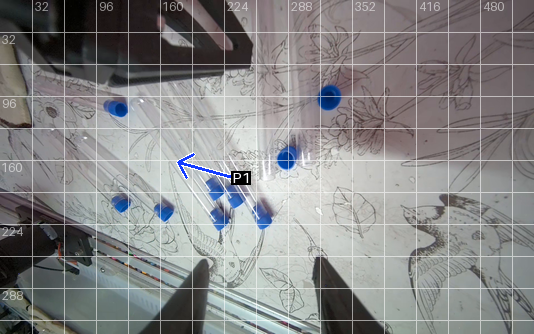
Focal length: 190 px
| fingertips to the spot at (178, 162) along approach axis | 12.9 cm |
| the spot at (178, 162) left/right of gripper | Left |
